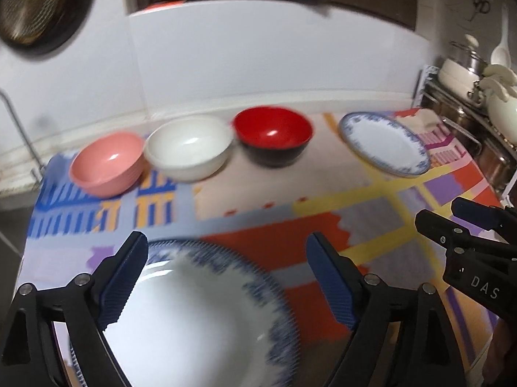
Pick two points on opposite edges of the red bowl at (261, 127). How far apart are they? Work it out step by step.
Actual size ≈ 11.8 cm
Edge pixels: (234, 127), (312, 127)
Size in the image = 312 - 234 = 78 px
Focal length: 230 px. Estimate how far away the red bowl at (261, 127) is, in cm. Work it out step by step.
Depth = focal length * actual size / size in the image = 230 * 11.8 / 78 = 34.8 cm
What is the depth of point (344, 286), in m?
0.07
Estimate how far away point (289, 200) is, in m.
0.29
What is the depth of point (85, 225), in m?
0.27
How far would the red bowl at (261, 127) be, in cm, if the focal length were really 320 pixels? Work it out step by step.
Depth = focal length * actual size / size in the image = 320 * 11.8 / 78 = 48.4 cm
